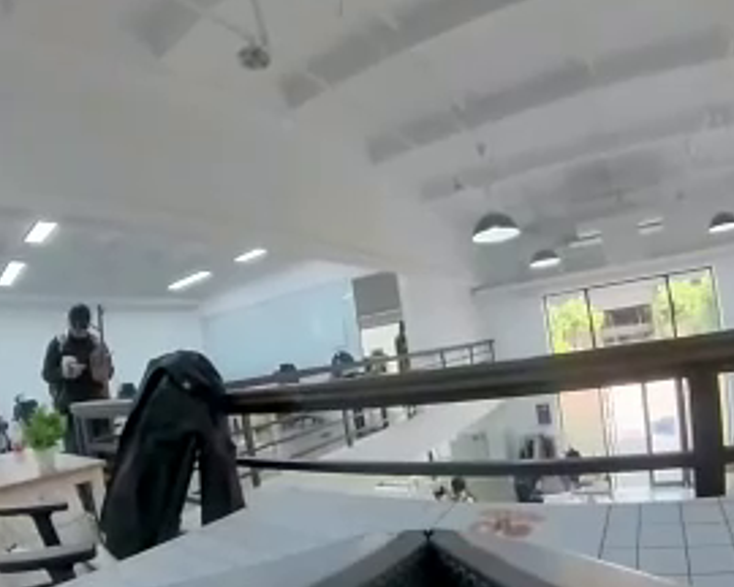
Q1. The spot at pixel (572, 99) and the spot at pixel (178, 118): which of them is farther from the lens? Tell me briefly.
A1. Looks like the spot at pixel (572, 99).

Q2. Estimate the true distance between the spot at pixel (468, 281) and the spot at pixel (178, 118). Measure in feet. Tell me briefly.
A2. I'd say 15.1 feet.

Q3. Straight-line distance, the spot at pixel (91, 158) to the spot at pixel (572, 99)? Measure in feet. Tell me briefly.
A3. Estimated: 13.6 feet.

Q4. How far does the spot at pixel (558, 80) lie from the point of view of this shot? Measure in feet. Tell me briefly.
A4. 11.6 feet.

